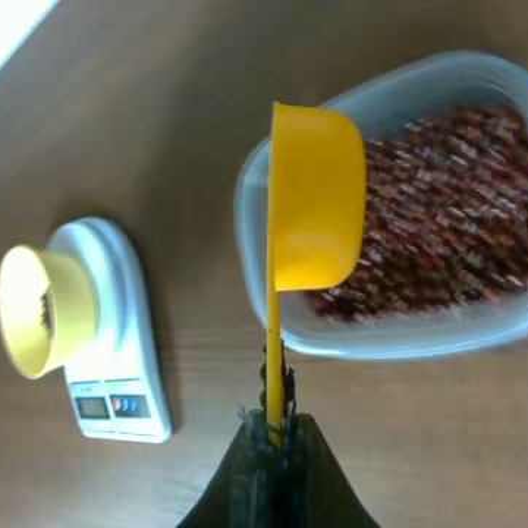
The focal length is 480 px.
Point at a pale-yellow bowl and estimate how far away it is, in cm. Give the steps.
Pixel: (52, 307)
Endpoints: (34, 248), (58, 368)
Size in the image = √((58 − 34)² + (368 − 248)²) = 122 px
Real size ≈ 10.7 cm
Distance from the camera = focal length × real size ÷ size in the image = 480 × 10.7 ÷ 122 = 42.1 cm
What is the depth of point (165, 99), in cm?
42.3
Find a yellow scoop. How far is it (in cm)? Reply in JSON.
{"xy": [316, 148], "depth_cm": 14.1}
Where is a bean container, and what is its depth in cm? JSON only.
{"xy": [459, 78], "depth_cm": 19.0}
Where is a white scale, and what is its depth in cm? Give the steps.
Pixel: (113, 380)
Endpoints: (84, 219), (124, 438)
Size in the image = √((124 − 84)² + (438 − 219)²) = 223 px
Real size ≈ 21.7 cm
Distance from the camera = focal length × real size ÷ size in the image = 480 × 21.7 ÷ 223 = 46.7 cm
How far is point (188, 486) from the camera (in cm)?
43.2
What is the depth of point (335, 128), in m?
0.146
